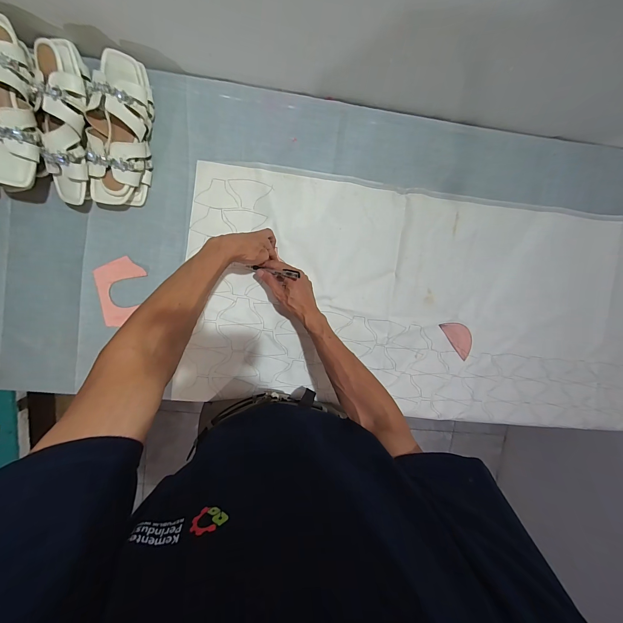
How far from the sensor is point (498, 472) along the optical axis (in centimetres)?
165.0

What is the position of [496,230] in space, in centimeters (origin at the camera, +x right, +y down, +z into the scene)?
(43.7, -19.2, 66.4)

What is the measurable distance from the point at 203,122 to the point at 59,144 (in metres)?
0.252

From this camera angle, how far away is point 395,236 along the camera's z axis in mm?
640

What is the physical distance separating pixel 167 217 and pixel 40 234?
0.266 m

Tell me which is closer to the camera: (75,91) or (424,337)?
(75,91)

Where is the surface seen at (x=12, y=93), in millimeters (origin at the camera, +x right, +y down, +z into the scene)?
(-499, -363, 470)

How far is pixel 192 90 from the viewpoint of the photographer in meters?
0.564

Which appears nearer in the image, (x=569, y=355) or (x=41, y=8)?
(x=41, y=8)

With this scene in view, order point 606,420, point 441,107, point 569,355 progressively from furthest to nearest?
point 606,420 > point 569,355 > point 441,107

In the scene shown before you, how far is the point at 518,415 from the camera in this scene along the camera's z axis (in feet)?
2.356

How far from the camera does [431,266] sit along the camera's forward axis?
64.7cm

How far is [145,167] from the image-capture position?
55.5cm

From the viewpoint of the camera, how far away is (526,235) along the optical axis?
0.667 metres

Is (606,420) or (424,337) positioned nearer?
(424,337)

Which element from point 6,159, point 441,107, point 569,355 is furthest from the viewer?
point 569,355

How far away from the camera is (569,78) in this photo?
67.3 centimetres

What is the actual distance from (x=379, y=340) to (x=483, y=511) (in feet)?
1.366

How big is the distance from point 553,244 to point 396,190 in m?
0.392

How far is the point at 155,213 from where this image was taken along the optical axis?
1.963ft

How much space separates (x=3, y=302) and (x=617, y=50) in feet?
4.615

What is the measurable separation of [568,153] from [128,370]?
3.101ft

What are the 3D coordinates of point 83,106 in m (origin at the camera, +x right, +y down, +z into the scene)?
(-0.397, -0.357, 0.489)
